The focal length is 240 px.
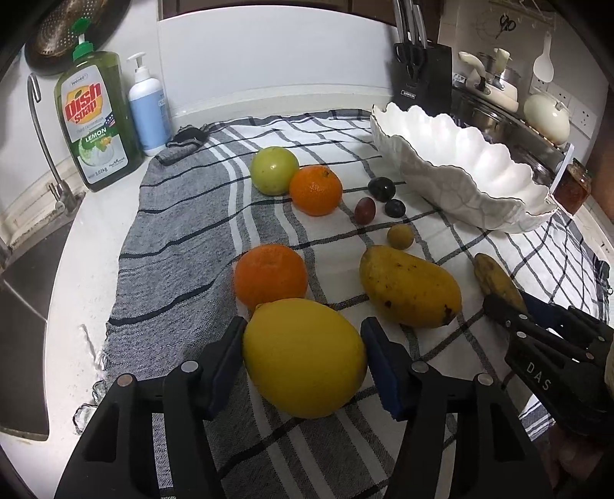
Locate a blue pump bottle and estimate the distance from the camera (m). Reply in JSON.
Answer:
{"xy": [148, 111], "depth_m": 0.249}

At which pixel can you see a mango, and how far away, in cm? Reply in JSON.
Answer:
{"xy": [411, 292], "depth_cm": 12.9}

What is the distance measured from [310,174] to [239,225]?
0.249ft

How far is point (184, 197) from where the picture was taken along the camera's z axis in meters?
0.23

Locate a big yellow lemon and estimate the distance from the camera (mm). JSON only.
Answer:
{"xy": [303, 357], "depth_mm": 85}

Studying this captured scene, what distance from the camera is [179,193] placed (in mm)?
234

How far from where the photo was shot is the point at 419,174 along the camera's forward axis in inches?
7.80

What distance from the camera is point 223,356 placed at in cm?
8.1

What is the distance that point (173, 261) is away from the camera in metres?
0.17

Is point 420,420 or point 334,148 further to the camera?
point 334,148

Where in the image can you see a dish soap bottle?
(96,123)

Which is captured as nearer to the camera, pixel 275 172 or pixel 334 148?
pixel 275 172

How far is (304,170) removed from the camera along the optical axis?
0.20 m

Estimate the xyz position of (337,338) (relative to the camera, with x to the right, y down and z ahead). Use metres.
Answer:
(0.013, 0.031, 0.091)

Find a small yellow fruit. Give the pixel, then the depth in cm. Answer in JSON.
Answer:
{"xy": [400, 237], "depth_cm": 18.2}

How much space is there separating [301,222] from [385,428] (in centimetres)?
17.4

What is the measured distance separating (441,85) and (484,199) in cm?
44.4

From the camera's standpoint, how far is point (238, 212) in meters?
0.21

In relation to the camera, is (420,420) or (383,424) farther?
(383,424)

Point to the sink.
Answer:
[23, 292]

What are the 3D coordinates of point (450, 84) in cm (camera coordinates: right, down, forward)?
(35.5, -43.0, 36.9)

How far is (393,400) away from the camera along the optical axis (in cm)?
6.3

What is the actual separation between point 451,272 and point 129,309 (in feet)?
0.88
